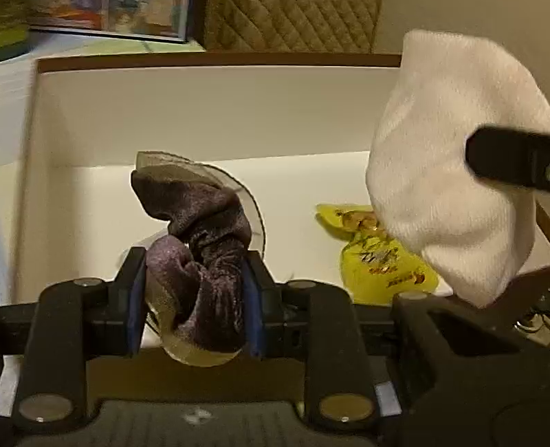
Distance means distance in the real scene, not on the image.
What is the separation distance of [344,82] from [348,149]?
0.290 feet

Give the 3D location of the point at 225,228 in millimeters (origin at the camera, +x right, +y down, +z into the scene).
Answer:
(-15, 2, 154)

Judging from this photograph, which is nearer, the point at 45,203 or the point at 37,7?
the point at 45,203

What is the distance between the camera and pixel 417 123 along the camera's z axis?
0.640 feet

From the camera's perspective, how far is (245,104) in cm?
43.8

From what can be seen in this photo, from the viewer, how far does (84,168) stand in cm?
44.0

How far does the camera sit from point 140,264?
132 mm

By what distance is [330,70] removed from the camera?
437mm

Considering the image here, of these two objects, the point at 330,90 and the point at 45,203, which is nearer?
the point at 45,203

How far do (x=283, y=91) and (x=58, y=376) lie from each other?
39.8 cm

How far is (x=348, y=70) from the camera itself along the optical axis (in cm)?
44.2

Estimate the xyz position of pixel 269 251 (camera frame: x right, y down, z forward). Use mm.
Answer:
(-4, 23, 427)

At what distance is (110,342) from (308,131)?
40.4cm

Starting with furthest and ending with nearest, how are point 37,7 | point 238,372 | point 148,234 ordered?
point 37,7
point 148,234
point 238,372

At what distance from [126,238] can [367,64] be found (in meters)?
0.261

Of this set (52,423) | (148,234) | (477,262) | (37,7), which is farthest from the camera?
(37,7)

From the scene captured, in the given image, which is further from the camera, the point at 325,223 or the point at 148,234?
the point at 325,223

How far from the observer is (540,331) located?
23.88 inches

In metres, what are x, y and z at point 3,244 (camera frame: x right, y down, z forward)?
(-0.215, 0.023, 0.371)

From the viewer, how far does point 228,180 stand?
161mm

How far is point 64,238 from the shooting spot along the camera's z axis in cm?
38.7

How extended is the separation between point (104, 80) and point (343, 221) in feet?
0.752

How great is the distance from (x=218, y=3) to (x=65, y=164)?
0.402 m
